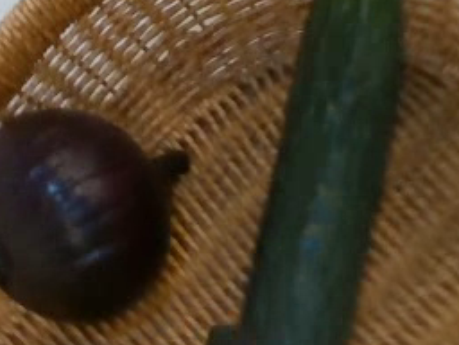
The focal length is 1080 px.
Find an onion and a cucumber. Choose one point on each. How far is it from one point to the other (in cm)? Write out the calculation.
Onion: pixel (67, 212), depth ≈ 37.1 cm
Cucumber: pixel (321, 205), depth ≈ 36.3 cm
Offset in the image plane ≈ 8.7 cm
Depth offset = 37.1 − 36.3 = 0.8 cm
Distance = √(offset in the image plane² + depth offset²) = √(8.7² + 0.8²) = 8.7 cm
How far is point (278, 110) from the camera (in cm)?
42.8
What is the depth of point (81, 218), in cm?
37.2
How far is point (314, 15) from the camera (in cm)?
38.8
